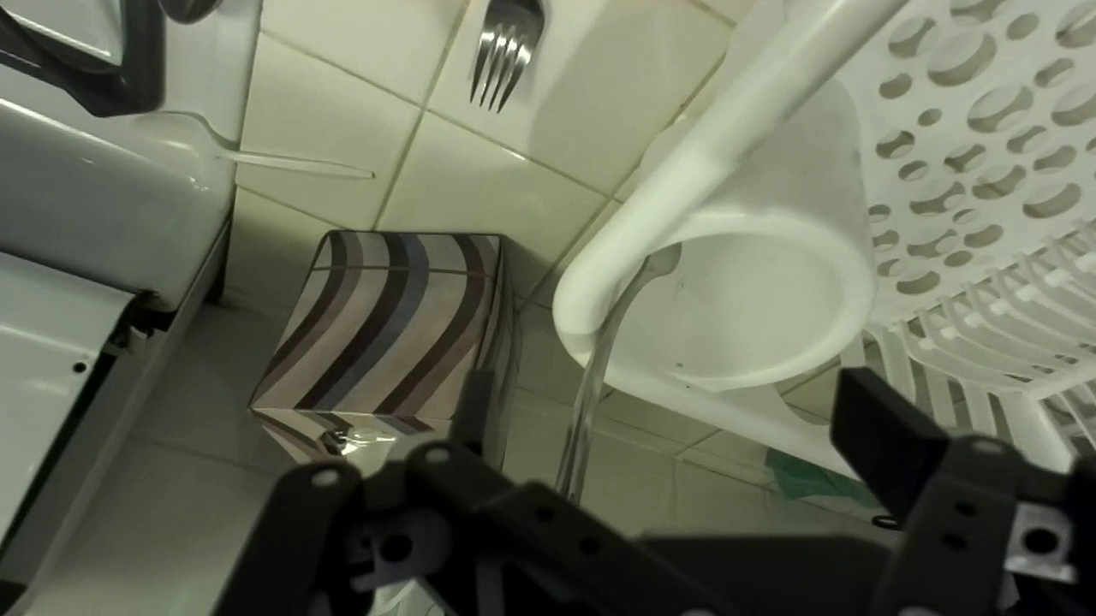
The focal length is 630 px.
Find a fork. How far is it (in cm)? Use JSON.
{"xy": [511, 31], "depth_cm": 28.1}
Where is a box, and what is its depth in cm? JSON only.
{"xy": [394, 364], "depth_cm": 32.6}
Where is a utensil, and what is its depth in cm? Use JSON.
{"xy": [660, 268], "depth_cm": 29.4}
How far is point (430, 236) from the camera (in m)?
0.385
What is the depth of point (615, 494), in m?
0.552
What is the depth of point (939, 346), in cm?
38.9
